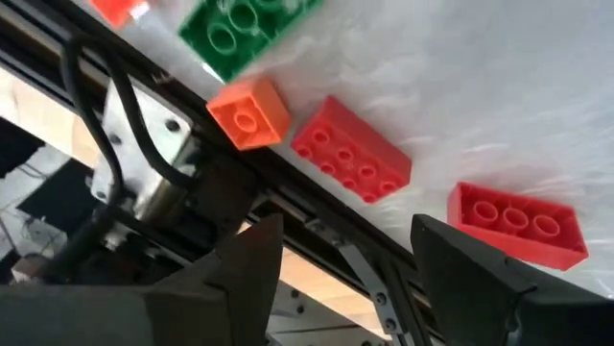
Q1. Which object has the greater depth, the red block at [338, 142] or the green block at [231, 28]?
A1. the red block

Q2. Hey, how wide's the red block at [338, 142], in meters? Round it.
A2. 0.03 m

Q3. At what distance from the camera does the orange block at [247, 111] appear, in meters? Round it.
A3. 0.16 m

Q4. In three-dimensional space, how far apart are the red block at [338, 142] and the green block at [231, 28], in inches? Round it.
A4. 3 in

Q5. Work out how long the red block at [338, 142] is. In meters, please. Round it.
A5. 0.06 m

